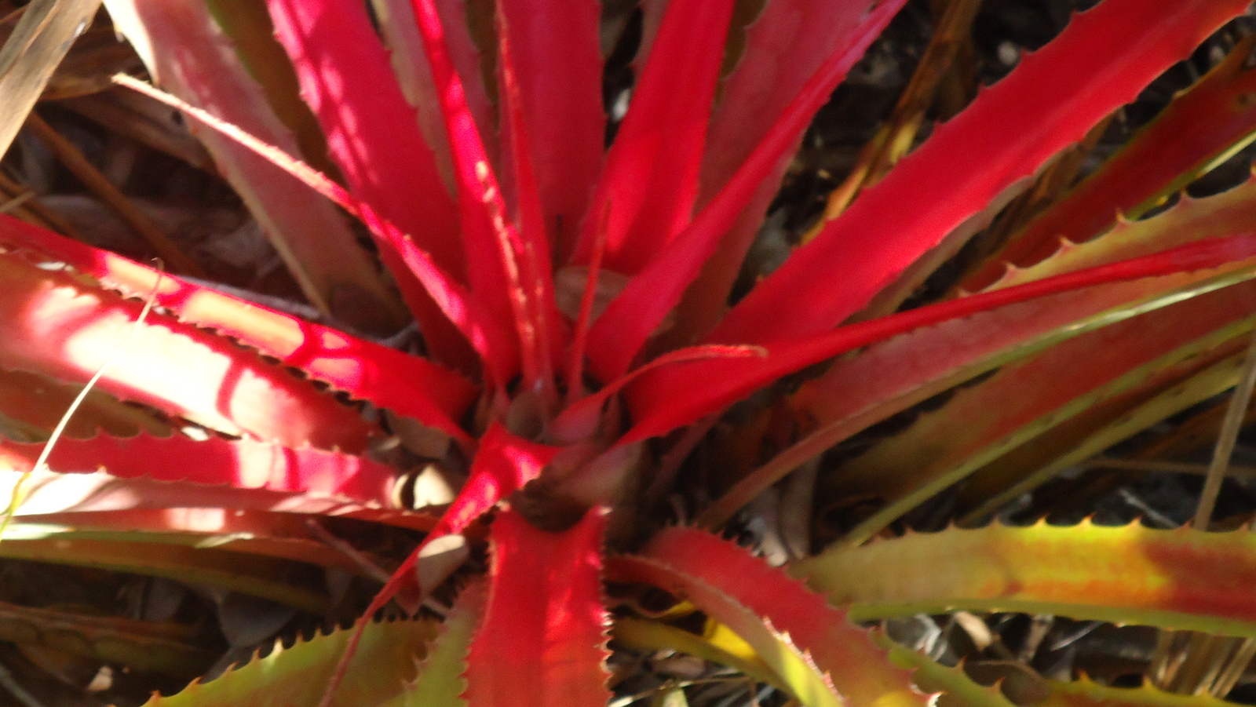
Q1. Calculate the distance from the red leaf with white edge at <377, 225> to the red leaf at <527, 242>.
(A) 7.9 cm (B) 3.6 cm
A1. A

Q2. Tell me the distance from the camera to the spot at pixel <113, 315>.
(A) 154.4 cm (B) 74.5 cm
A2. B

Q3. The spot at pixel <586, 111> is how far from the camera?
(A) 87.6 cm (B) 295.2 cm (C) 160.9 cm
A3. A

